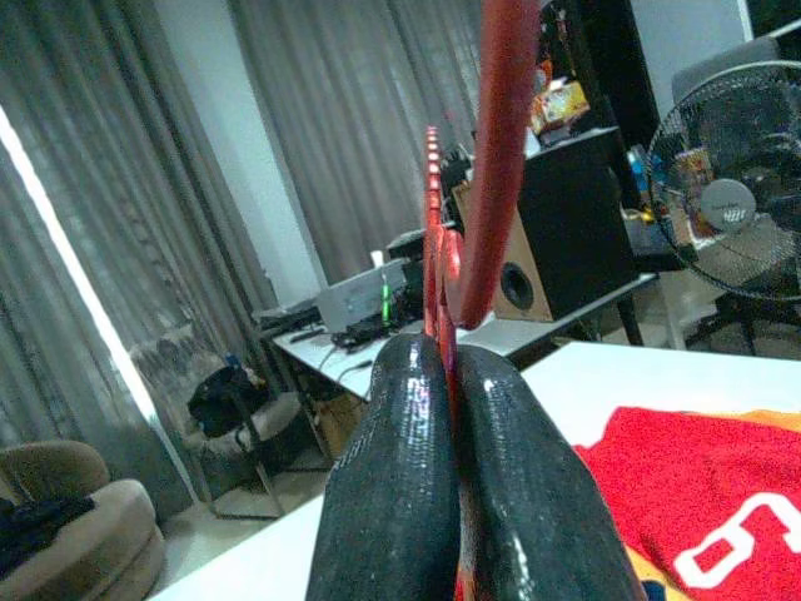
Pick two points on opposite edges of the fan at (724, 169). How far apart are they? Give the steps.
Real size ≈ 40.7 cm
Edges: (724, 71), (724, 288)
Size in the image = 288 - 71 = 217 px
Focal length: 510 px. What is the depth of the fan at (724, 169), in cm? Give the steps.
Distance = focal length * real size / size in the image = 510 * 40.7 / 217 = 95.7 cm
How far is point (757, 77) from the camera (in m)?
0.848
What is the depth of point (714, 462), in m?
0.367
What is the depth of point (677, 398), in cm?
61.2
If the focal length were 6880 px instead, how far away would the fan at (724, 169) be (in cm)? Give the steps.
Distance = focal length * real size / size in the image = 6880 * 40.7 / 217 = 1290.4 cm
